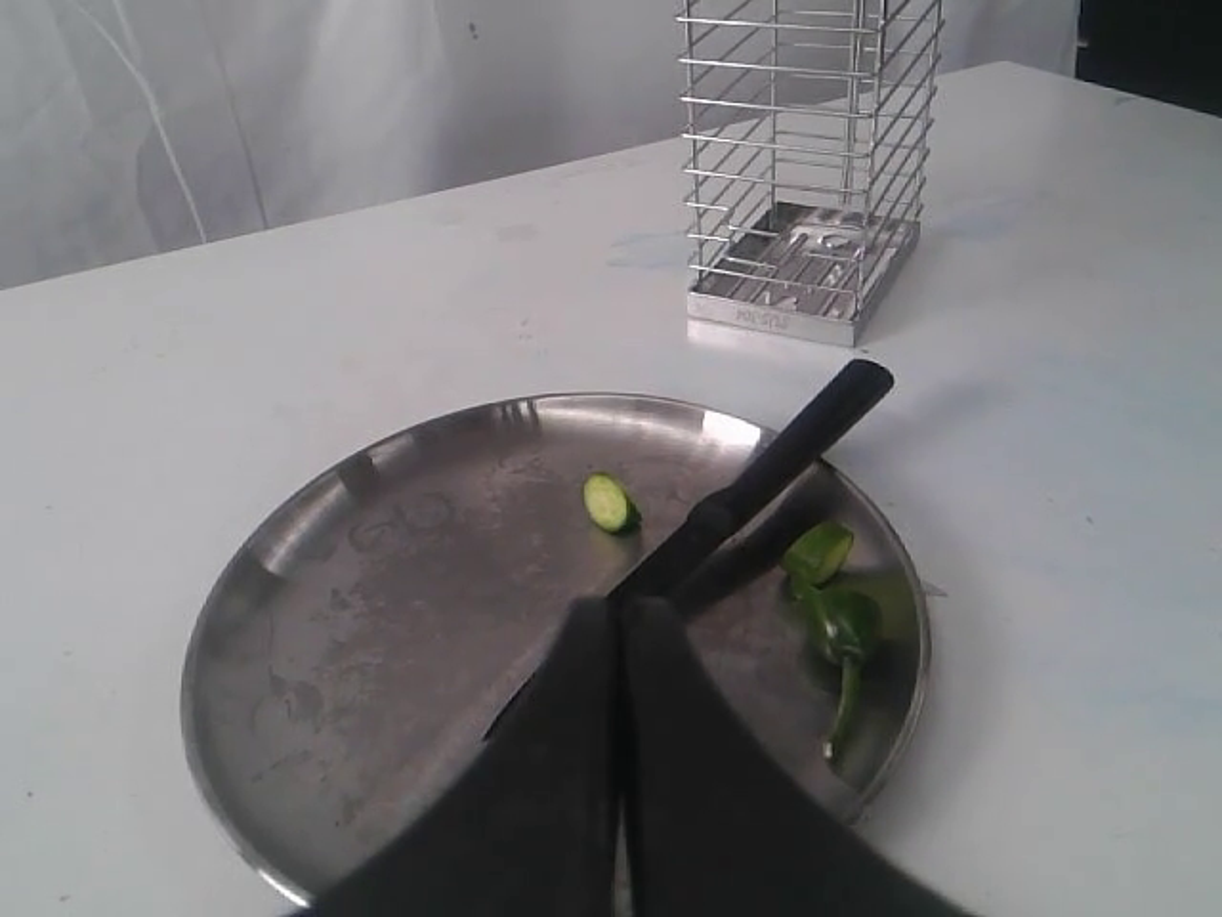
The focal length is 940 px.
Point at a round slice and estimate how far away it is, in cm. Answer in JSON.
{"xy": [608, 505], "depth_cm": 36.9}
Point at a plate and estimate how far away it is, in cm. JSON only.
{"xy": [384, 612], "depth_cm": 34.1}
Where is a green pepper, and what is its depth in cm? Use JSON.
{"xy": [842, 616], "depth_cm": 31.2}
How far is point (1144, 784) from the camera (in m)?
0.274
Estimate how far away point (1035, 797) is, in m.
0.271
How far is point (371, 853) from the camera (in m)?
0.261
